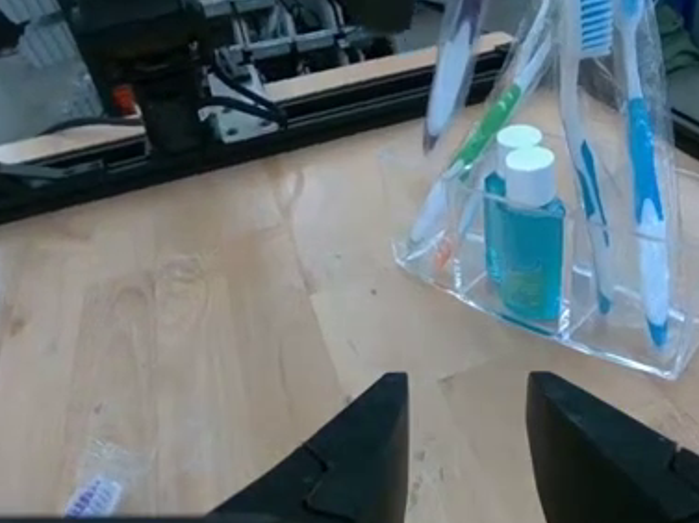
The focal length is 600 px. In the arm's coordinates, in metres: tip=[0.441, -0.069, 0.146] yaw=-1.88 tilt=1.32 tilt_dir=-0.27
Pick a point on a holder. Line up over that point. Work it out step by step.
Holder: pixel (610, 336)
Where the gripper would land: below the picture
Gap right in the picture ≈ 0.076 m
Gap up in the picture ≈ 0.161 m
Picture right, in the arm's axes = (cos(yaw), sin(yaw)) = (cos(-1.88), sin(-1.88)) = (-0.304, -0.953)
Picture up, in the arm's axes = (-sin(yaw), cos(yaw)) = (0.953, -0.304)
Move = gap right * picture right + gap up * picture up = 0.076 * (-0.304, -0.953) + 0.161 * (0.953, -0.304) = (0.130, -0.121) m
New position = tip + move = (0.441, -0.069) + (0.130, -0.121) = (0.571, -0.190) m
Distance to move = sqrt(0.130^2 + (-0.121)^2) = 0.178 m
Lined up before the move (within 0.02 m)? 0.178 >= 0.02, so no
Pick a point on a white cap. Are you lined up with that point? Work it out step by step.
White cap: pixel (531, 188)
Where the gripper would land: below the picture
Gap right in the picture ≈ 0.039 m
Gap up in the picture ≈ 0.172 m
Picture right, in the arm's axes = (cos(yaw), sin(yaw)) = (cos(-1.88), sin(-1.88)) = (-0.304, -0.953)
Picture up, in the arm's axes = (-sin(yaw), cos(yaw)) = (0.953, -0.304)
Move = gap right * picture right + gap up * picture up = 0.039 * (-0.304, -0.953) + 0.172 * (0.953, -0.304) = (0.152, -0.089) m
New position = tip + move = (0.441, -0.069) + (0.152, -0.089) = (0.593, -0.158) m
Distance to move = sqrt(0.152^2 + (-0.089)^2) = 0.176 m
Lined up (within 0.02 m)? 0.176 >= 0.02, so no
